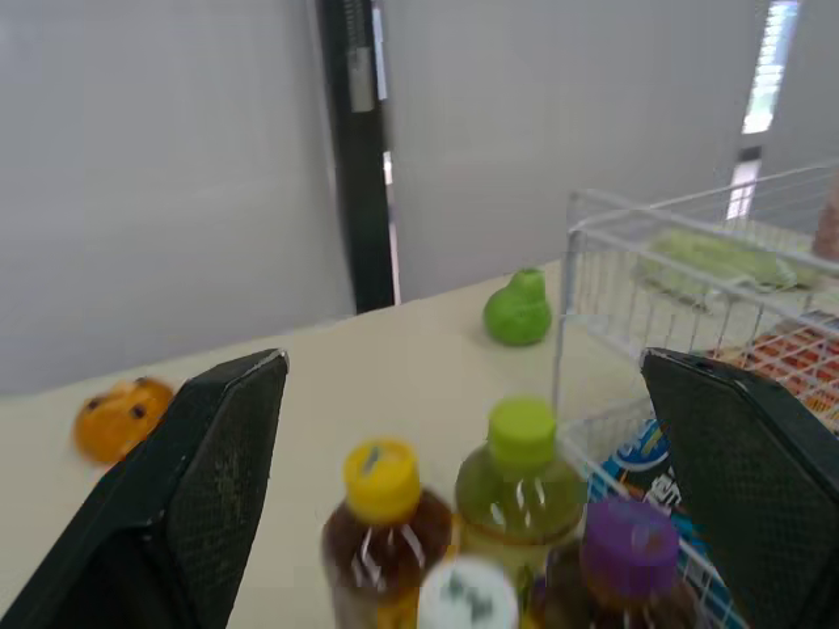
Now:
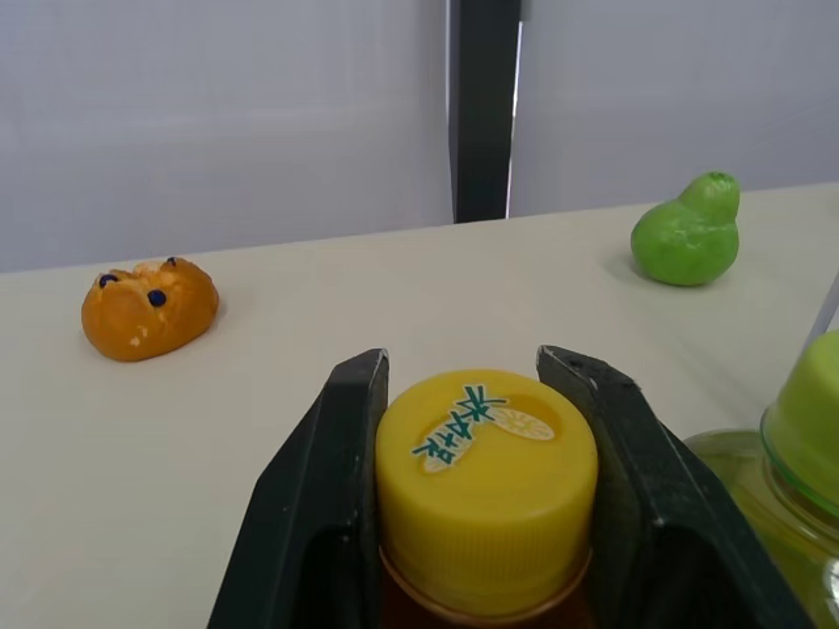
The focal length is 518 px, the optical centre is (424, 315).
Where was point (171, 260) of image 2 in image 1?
[141, 379]
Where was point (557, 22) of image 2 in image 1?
[413, 151]
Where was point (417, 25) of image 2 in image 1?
[306, 162]
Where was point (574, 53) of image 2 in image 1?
[429, 170]
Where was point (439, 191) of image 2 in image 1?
[338, 283]
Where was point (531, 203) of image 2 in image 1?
[413, 284]
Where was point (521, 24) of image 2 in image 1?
[386, 154]
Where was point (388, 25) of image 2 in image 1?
[283, 164]
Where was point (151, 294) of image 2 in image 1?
[132, 409]
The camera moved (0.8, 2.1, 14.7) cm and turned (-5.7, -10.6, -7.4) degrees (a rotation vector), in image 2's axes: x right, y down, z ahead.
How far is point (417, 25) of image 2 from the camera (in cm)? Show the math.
Match in image 1: (306, 162)
Lens distortion: small
Without the rotation = (306, 162) rotated by (5.7, 10.6, 7.4) degrees = (425, 100)
Shift in y = 100 - 25 = 75 px
Pixels from centre = 100 - 315 = -215 px
Depth = (focal length * move down - pixels from centre * move ahead) / shift = (518 * 2.1 - (-215) * 14.7) / 75 = (1087.8 - (-3160.5)) / 75 = 4248.3 / 75 = 56.6 cm
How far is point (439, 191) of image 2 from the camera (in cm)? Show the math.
Match in image 1: (338, 283)
Lens distortion: small
Without the rotation = (338, 283) rotated by (5.7, 10.6, 7.4) degrees = (442, 227)
Shift in y = 227 - 191 = 36 px
Pixels from centre = 227 - 315 = -88 px
Depth = (focal length * move down - pixels from centre * move ahead) / shift = (518 * 2.1 - (-88) * 14.7) / 36 = (1087.8 - (-1293.6)) / 36 = 2381.4 / 36 = 66.2 cm
